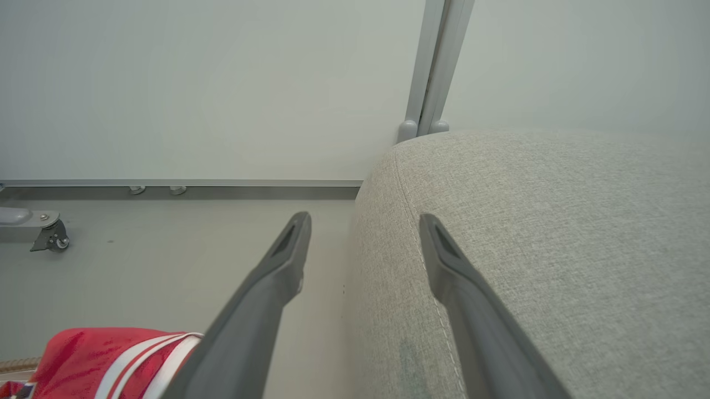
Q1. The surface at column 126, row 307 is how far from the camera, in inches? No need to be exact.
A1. About 19 in from the camera.

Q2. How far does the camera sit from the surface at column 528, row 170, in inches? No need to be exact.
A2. 9 in.

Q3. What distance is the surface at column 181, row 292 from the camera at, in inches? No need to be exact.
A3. It's 21 in away.

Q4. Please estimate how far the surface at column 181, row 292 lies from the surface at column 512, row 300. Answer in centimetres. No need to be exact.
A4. Estimated: 58 cm.

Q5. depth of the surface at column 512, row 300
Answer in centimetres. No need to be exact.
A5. It's 15 cm away.

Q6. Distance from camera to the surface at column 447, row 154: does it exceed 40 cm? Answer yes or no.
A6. No.

